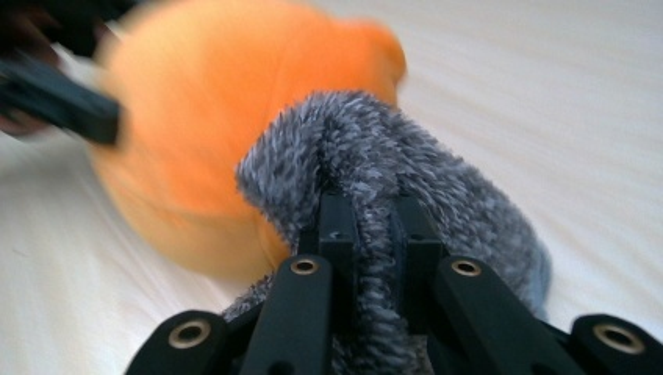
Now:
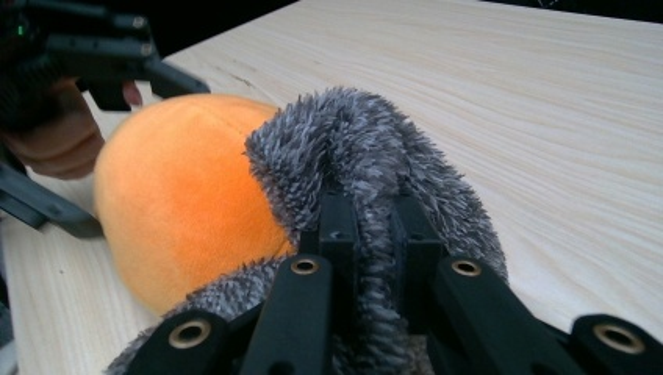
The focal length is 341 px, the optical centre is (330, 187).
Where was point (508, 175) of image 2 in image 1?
[520, 140]
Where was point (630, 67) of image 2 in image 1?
[648, 24]
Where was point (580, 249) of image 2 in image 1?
[602, 219]
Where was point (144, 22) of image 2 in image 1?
moved
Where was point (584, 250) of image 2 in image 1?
[606, 221]
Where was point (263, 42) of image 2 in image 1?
out of view
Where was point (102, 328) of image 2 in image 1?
[70, 316]
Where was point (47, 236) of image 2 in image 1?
[4, 213]
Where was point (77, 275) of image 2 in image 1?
[40, 256]
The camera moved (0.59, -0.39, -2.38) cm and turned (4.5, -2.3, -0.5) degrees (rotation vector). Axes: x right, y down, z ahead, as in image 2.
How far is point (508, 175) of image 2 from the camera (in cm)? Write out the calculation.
Same point in image 1: (520, 140)
Lens distortion: small
Corrected for the turn = (520, 140) rotated by (-4.5, 2.3, 0.5) degrees = (537, 168)
Disparity in x = 537 - 508 = 29 px
Pixels from centre = 537 - 330 = 207 px
Depth = (focal length × move right - pixels from centre × move ahead) / disparity = (341 × 0.59 - 207 × (-2.38)) / 29 = (201.19 - (-492.66)) / 29 = 693.85 / 29 = 23.9 cm
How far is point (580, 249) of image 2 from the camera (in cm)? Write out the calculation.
Same point in image 1: (602, 219)
Lens distortion: small
Corrected for the turn = (602, 219) rotated by (-4.5, 2.3, 0.5) degrees = (628, 250)
Disparity in x = 628 - 580 = 48 px
Pixels from centre = 628 - 330 = 298 px
Depth = (focal length × move right - pixels from centre × move ahead) / disparity = (341 × 0.59 - 298 × (-2.38)) / 48 = (201.19 - (-709.24)) / 48 = 910.43 / 48 = 19.0 cm
